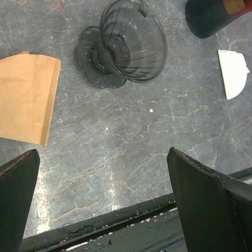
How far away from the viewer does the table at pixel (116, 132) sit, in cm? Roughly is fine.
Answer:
Estimated at 35 centimetres.
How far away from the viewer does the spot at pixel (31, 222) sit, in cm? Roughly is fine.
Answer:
Estimated at 27 centimetres.
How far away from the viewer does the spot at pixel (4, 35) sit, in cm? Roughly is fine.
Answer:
Estimated at 26 centimetres.
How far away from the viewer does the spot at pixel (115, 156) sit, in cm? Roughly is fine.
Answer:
Estimated at 35 centimetres.
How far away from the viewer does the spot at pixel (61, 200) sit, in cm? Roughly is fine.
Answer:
Estimated at 29 centimetres.
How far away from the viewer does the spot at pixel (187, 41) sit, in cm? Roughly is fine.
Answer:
Estimated at 48 centimetres.
